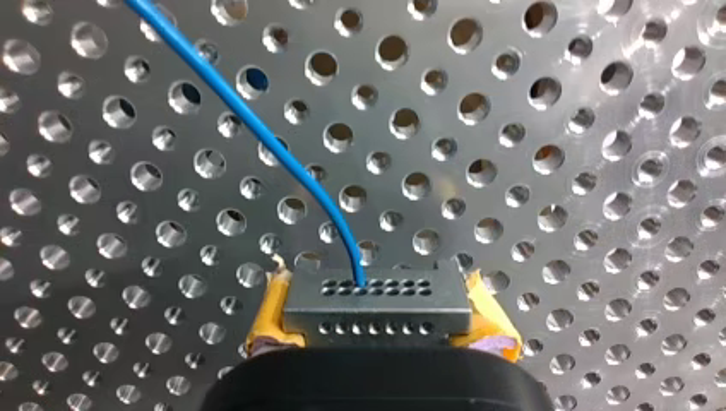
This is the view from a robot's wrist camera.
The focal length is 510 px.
### Give me the range from the camera to the surface at 303,83.
Approximately 146 millimeters

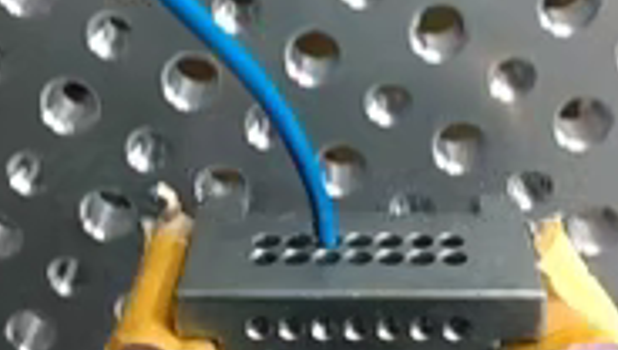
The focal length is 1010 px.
### Give me the range from the camera to the surface at 408,146.
Approximately 165 millimeters

